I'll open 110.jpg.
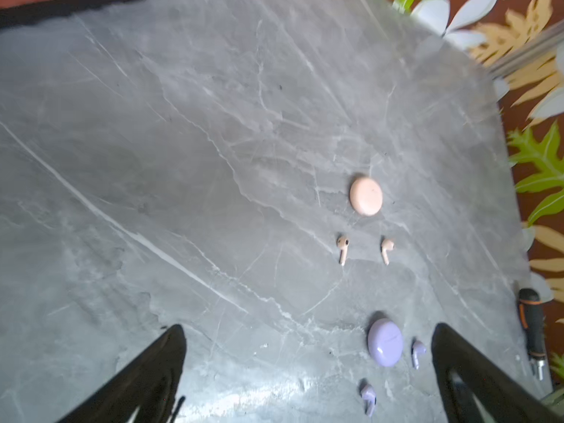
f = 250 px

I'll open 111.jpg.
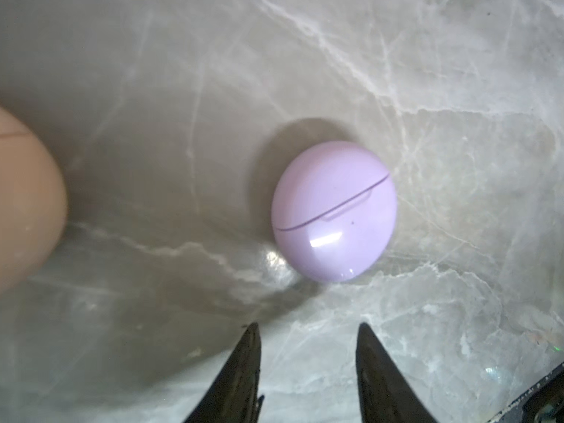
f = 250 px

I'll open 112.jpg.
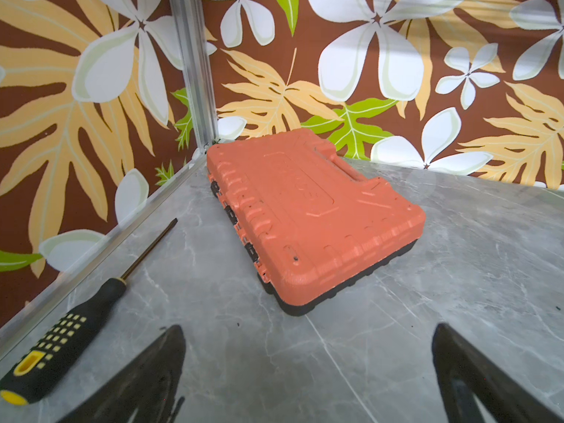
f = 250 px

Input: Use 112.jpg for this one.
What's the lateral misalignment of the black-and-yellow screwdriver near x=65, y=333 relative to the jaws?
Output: left: 188 mm
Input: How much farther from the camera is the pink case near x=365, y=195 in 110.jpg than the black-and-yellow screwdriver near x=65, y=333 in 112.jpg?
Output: 141 mm
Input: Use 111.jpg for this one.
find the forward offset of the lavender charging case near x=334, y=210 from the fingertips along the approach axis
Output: 9 mm
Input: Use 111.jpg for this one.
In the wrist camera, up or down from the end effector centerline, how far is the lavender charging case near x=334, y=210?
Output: up: 48 mm
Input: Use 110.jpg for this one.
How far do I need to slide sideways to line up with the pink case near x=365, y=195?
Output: right: 78 mm
